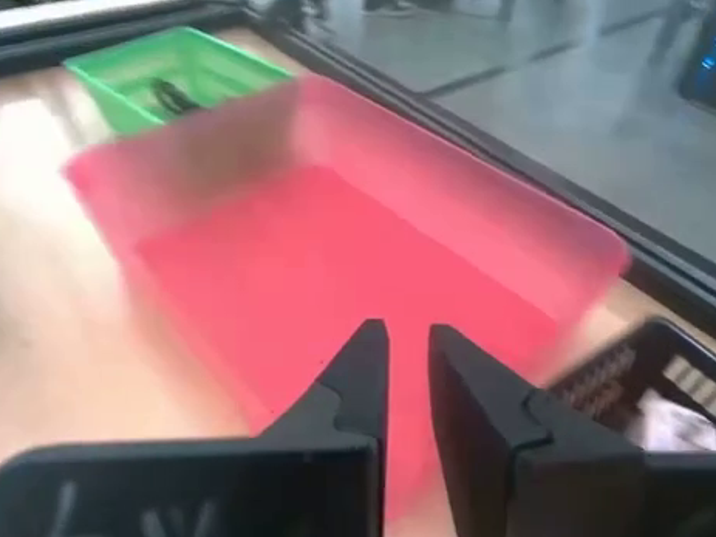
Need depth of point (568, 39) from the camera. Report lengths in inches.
112.6
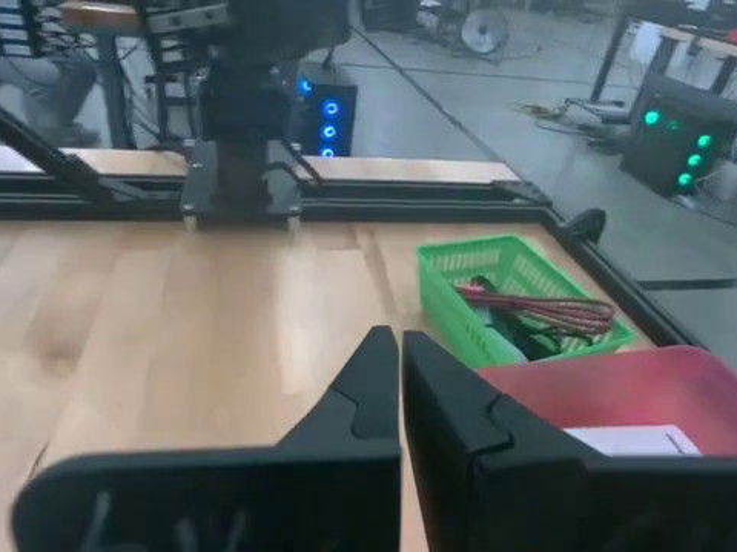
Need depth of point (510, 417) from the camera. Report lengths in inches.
2.7
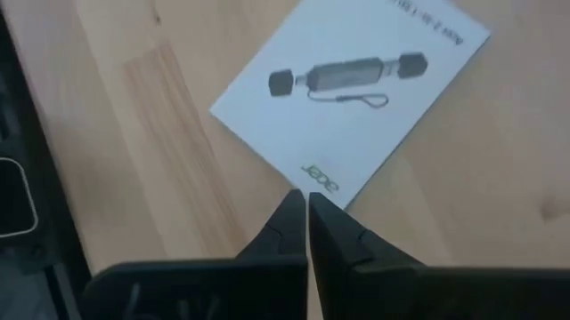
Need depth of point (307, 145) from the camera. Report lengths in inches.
5.5
